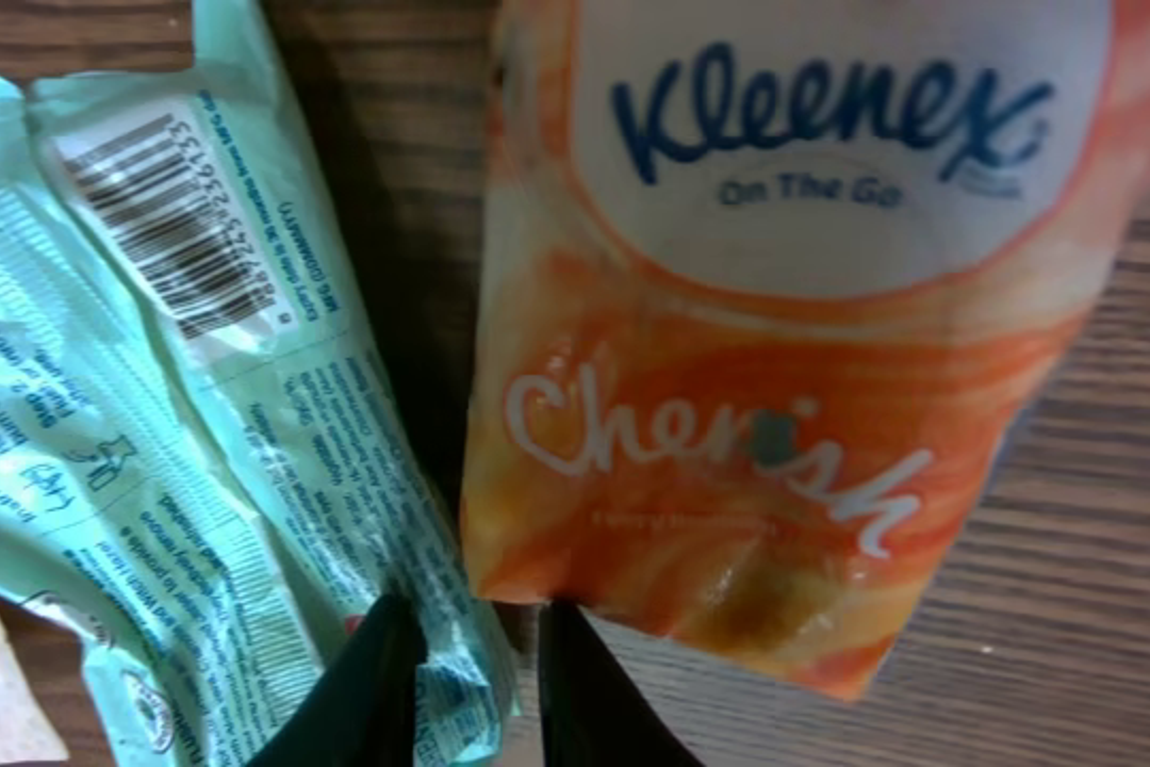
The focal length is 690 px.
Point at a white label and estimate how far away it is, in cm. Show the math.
Position in the image: (831, 141)
Endpoints: (576, 149), (1082, 149)
Size in pixels = 1082 - 576 = 506 px
Actual size ~ 4.6 cm
Depth = focal length * actual size / size in pixels = 690 * 4.6 / 506 = 6.3 cm
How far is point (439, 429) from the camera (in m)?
0.107
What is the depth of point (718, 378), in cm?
7.4
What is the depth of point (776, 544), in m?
0.080
